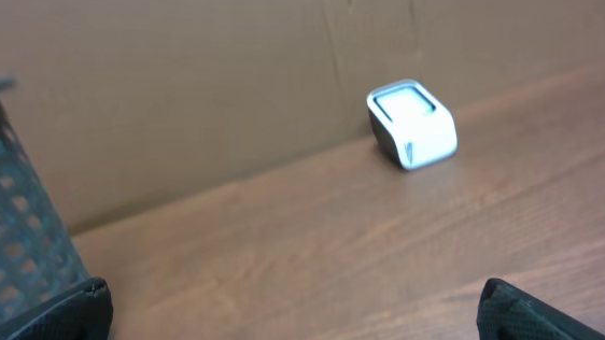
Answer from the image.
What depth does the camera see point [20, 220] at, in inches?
The depth of point [20, 220] is 10.6 in.
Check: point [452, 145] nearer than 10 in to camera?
no
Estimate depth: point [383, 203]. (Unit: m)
In this image, the depth of point [383, 203] is roughly 0.460 m.
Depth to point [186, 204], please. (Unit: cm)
Point [186, 204] appears at a camera distance of 61.2 cm.
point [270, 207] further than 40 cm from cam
yes
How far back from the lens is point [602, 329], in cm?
Measured from the camera, point [602, 329] is 25.7 cm away.
